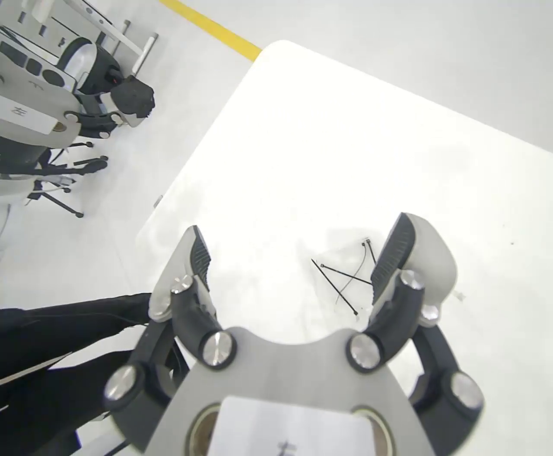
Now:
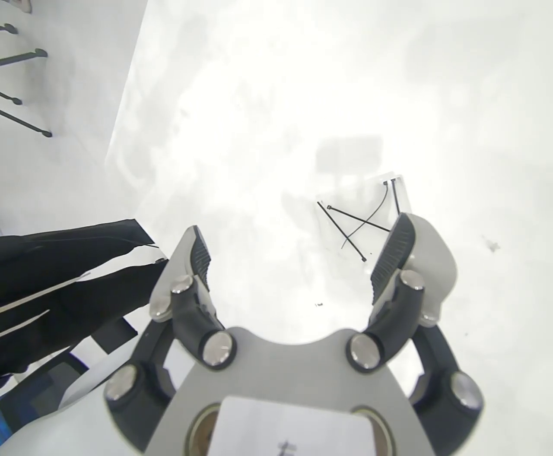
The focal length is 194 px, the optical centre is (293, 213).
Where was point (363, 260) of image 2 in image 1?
[355, 313]
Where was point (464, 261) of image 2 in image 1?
[442, 310]
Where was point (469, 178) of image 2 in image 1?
hidden
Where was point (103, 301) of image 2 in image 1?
[74, 393]
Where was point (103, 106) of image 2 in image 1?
[138, 195]
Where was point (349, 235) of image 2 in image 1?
[341, 291]
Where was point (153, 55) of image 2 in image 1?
[200, 163]
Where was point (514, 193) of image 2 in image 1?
[458, 249]
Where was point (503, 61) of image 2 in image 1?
[420, 167]
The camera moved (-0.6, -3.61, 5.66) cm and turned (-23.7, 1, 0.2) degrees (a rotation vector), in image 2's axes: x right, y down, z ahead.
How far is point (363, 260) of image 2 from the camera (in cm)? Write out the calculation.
In image 1: (355, 313)
Lens distortion: small
Corrected for the turn = (355, 313) rotated by (23.7, -1, -0.2) degrees = (345, 225)
Disparity in y = 225 − 260 = -35 px
Pixels from centre = 225 − 213 = 12 px
Depth = (focal length × move down − pixels from centre × move ahead) ÷ disparity = (194 × (-3.61) − 12 × 5.66) ÷ (-35) = (-700.34 − 67.92) ÷ (-35) = -768.26 ÷ (-35) = 22.0 cm
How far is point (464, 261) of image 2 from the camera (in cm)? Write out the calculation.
In image 1: (442, 310)
Lens distortion: small
Corrected for the turn = (442, 310) rotated by (23.7, -1, -0.2) degrees = (422, 222)
Disparity in x = 422 − 464 = -42 px
Pixels from centre = 422 − 293 = 129 px
Depth = (focal length × move right − pixels from centre × move ahead) ÷ disparity = (194 × (-0.6) − 129 × 5.66) ÷ (-42) = (-116.4 − 730.14) ÷ (-42) = -846.54 ÷ (-42) = 20.2 cm
